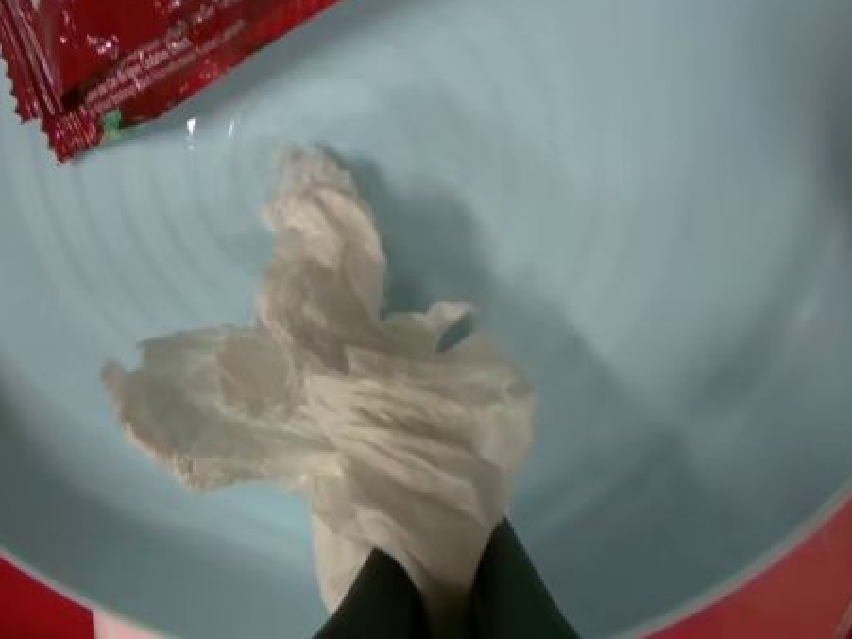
How far do the fingertips need to slide left or right to match up with the red wrapper near (123, 31)? Round it.
Answer: Maybe 4 cm to the left.
Robot, how far forward along the gripper's pointing direction is the red wrapper near (123, 31) from your fingertips? Round it.
Answer: 2 cm.
